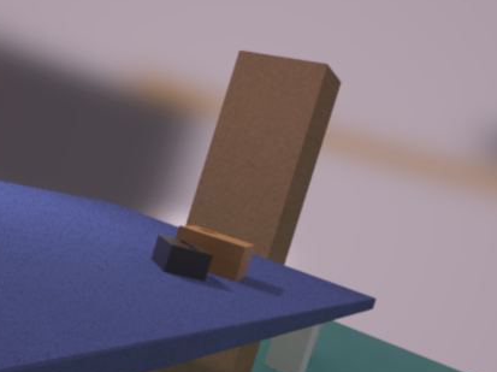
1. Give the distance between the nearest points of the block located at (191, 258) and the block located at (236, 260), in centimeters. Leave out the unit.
2.0
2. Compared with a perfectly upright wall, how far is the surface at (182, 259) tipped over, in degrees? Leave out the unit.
0
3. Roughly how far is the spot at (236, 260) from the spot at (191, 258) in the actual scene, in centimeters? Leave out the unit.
11.9
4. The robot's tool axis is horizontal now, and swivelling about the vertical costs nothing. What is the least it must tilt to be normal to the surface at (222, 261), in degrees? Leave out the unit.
0
